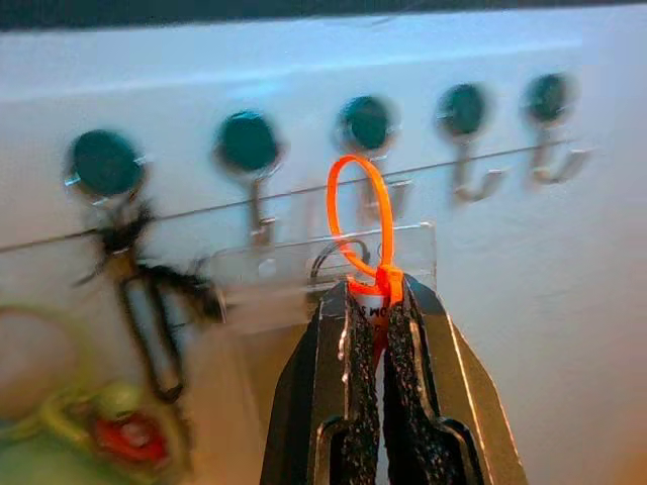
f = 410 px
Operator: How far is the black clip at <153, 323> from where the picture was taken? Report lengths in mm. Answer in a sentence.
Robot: It's roughly 147 millimeters from the lens.
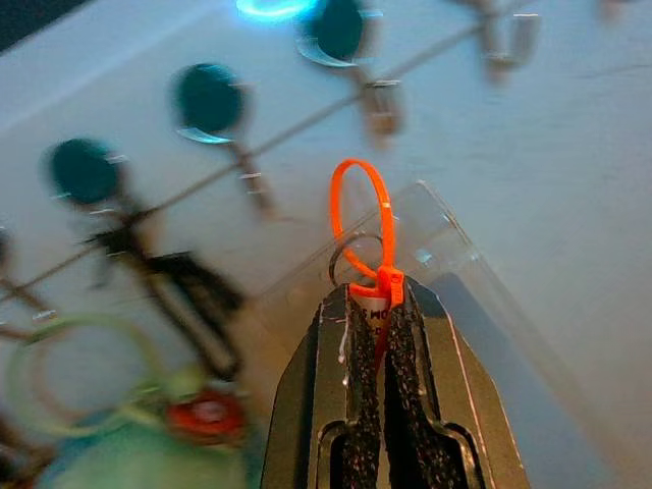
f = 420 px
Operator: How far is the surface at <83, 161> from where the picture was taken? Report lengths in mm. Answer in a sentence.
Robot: It's roughly 120 millimeters from the lens.
